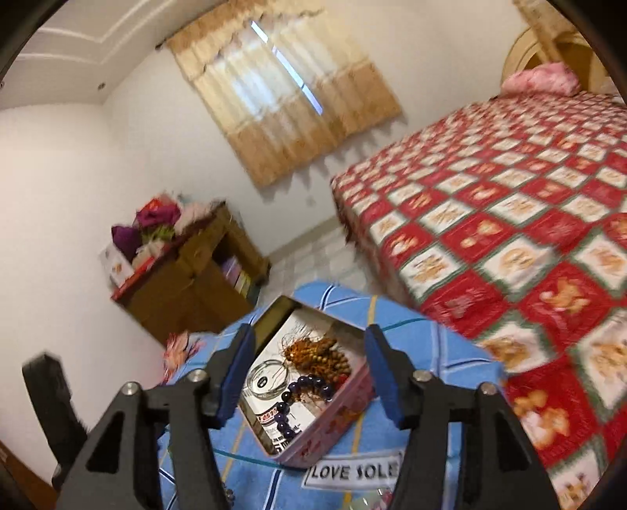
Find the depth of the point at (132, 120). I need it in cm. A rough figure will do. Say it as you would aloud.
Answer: one hundred fifty-seven centimetres
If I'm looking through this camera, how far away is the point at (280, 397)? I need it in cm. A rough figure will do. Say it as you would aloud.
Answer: twenty-six centimetres
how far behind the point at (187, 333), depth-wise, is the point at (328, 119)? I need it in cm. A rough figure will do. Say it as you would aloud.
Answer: forty-eight centimetres
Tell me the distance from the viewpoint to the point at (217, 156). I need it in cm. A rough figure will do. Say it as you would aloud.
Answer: one hundred eighty-seven centimetres
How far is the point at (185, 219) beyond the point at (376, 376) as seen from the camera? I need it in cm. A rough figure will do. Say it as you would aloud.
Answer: one hundred thirty-seven centimetres
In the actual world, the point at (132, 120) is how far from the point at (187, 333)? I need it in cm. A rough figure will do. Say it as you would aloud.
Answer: two hundred fourteen centimetres
